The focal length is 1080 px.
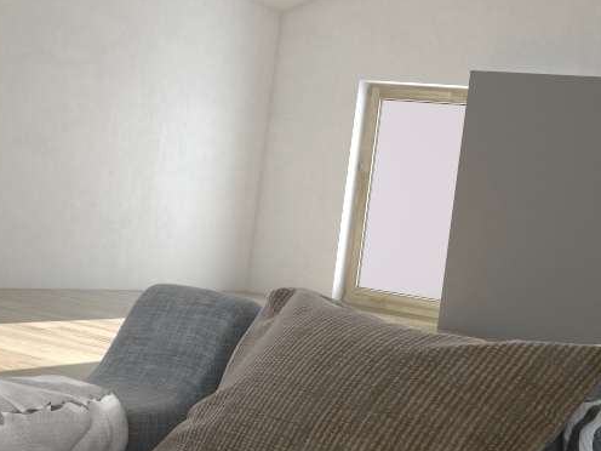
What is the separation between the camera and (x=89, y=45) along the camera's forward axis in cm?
863

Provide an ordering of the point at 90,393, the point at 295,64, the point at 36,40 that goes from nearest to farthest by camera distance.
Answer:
the point at 90,393
the point at 36,40
the point at 295,64

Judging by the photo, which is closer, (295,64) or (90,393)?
(90,393)

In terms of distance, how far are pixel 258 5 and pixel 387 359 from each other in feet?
30.9

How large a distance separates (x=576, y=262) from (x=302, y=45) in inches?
142

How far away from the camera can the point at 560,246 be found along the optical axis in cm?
865

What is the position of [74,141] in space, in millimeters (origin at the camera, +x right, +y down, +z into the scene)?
(-1747, -655, 8612)

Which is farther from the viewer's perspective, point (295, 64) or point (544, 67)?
point (295, 64)

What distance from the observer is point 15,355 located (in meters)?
5.16

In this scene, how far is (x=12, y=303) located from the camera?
7.27 meters

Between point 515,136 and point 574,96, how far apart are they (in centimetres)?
60

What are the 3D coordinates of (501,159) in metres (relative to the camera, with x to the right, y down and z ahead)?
(1.70, -0.56, 8.98)

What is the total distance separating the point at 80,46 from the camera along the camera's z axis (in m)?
8.56

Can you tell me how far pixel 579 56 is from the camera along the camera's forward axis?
29.5 ft

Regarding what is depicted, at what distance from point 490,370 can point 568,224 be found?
7677 millimetres

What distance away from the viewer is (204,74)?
982 centimetres

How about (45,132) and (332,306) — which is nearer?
(332,306)

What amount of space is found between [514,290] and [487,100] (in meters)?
1.64

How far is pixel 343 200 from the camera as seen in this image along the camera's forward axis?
10.2 m

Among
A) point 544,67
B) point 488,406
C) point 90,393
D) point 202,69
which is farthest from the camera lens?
point 202,69

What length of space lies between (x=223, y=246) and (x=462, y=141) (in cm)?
258

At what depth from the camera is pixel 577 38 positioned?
9.01 m

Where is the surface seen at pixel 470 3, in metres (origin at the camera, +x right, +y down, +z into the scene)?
(1.53, -2.00, 9.57)
